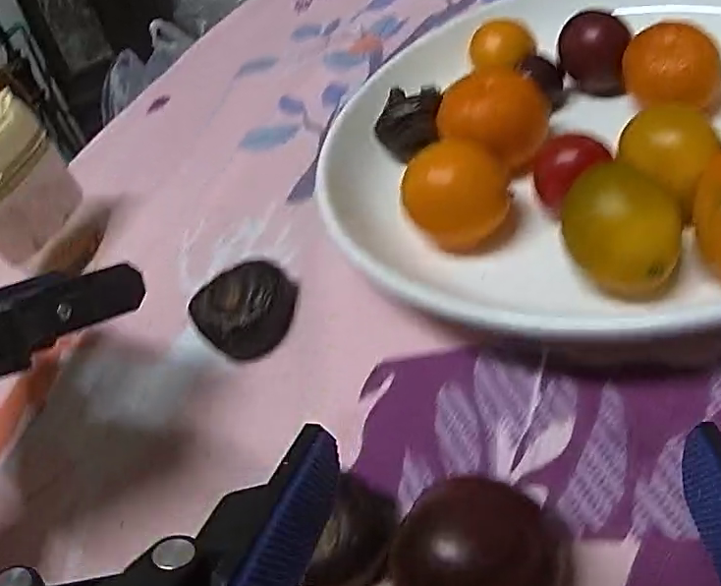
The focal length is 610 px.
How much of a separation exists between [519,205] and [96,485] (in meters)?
0.214

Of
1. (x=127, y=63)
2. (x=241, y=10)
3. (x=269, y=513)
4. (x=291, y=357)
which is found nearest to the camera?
(x=269, y=513)

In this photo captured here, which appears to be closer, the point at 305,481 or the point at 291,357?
the point at 305,481

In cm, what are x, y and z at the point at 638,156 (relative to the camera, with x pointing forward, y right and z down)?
(17.8, 8.9, -4.5)

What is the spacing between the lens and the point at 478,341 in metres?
0.195

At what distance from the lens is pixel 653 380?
158 mm

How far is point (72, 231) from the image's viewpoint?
0.378m

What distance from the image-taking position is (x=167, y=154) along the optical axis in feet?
1.433

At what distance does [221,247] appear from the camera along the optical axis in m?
0.315

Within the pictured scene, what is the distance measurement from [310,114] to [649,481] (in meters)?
0.311

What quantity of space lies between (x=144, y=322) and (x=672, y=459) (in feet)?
0.840

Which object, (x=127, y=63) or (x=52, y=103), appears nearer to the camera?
(x=127, y=63)

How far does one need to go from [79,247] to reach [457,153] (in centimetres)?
29.3

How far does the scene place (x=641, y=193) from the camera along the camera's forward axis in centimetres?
15.7

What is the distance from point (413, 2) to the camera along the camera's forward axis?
0.450m

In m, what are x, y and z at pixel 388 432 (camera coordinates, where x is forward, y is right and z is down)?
(0.192, 0.008, 0.045)

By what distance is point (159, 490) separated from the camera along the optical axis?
0.222 m

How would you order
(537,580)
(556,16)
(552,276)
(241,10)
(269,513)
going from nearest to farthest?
(269,513) < (537,580) < (552,276) < (556,16) < (241,10)

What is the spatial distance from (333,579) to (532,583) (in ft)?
0.192

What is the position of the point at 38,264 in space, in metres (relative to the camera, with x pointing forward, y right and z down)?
(0.372, -0.223, -0.017)

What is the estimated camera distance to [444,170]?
8.06 inches

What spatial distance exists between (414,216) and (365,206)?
36mm

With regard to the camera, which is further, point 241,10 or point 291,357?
point 241,10
